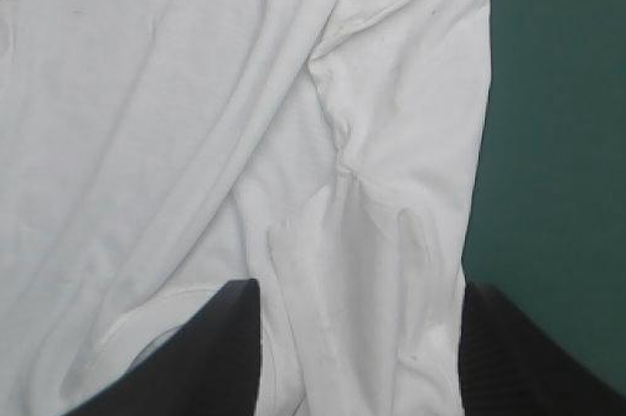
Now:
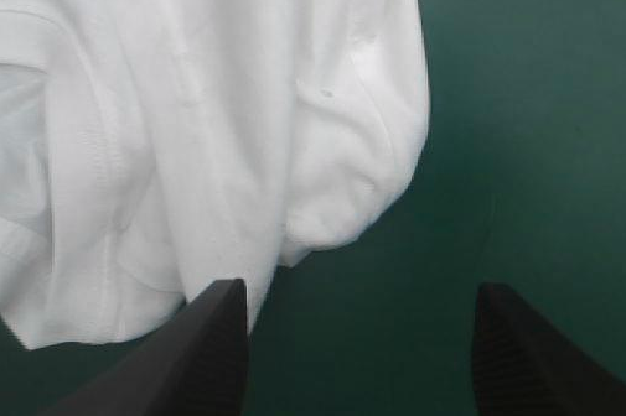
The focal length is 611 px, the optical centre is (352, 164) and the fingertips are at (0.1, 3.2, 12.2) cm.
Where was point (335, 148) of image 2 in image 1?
[419, 394]
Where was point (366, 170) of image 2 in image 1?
[438, 411]
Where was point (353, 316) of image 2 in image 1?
out of view
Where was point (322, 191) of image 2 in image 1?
out of view
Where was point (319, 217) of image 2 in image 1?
out of view
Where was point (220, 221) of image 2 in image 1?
out of view
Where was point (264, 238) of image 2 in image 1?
out of view
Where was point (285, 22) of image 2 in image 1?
[391, 312]
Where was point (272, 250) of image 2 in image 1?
out of view
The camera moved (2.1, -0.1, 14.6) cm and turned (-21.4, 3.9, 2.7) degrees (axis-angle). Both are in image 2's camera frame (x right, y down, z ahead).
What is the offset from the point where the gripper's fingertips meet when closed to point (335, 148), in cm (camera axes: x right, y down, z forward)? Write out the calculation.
Match in image 1: (419, 394)
Lens distortion: small
Corrected for the turn = (419, 394) rotated by (21.4, -3.9, -2.7) degrees = (379, 153)
Disparity in x = 379 - 335 = 44 px
Pixels from centre = 379 - 352 = 27 px
Depth = (focal length * move right - pixels from centre * move ahead) / disparity = (611 * 2.1 - 27 * 14.6) / 44 = (1283.1 - 394.2) / 44 = 888.9 / 44 = 20.2 cm
Right of the camera = (x - centre x) * depth / focal length = (335 - 352) * 20.2 / 611 = -0.6 cm
Down from the camera = (y - centre y) * depth / focal length = (148 - 164) * 20.2 / 611 = -0.5 cm
Offset = (right, down, depth) - fingertips = (-0.6, -0.5, 20.2) - (0.1, 3.2, 12.2) = (-0.7, -3.7, 8.0) cm
Between the fingers? no
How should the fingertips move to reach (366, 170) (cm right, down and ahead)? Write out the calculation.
Match in image 1: (438, 411)
Lens distortion: small
Corrected for the turn = (438, 411) rotated by (21.4, -3.9, -2.7) degrees = (396, 167)
Disparity in x = 396 - 366 = 30 px
Pixels from centre = 396 - 352 = 44 px
Depth = (focal length * move right - pixels from centre * move ahead) / disparity = (611 * 2.1 - 44 * 14.6) / 30 = (1283.1 - 642.4) / 30 = 640.7 / 30 = 21.4 cm
Right of the camera = (x - centre x) * depth / focal length = (366 - 352) * 21.4 / 611 = 0.5 cm
Down from the camera = (y - centre y) * depth / focal length = (170 - 164) * 21.4 / 611 = 0.2 cm
Offset = (right, down, depth) - fingertips = (0.5, 0.2, 21.4) - (0.1, 3.2, 12.2) = (0.4, -3.0, 9.2) cm
Between the fingers? no
